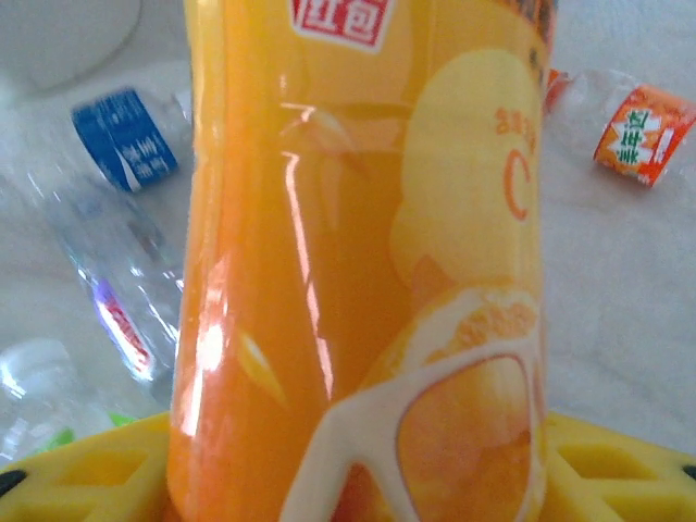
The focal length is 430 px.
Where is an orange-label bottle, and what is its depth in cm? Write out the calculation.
Pixel: (654, 120)
Endpoints: (615, 113), (674, 150)
Apparent size = sqrt((674 - 615)**2 + (150 - 113)**2) = 70 px
Physical size ~ 4.1 cm
Distance = focal length * physical size / apparent size = 430 * 4.1 / 70 = 25.2 cm
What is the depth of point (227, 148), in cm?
5.9
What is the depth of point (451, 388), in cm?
5.5
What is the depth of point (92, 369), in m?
0.266
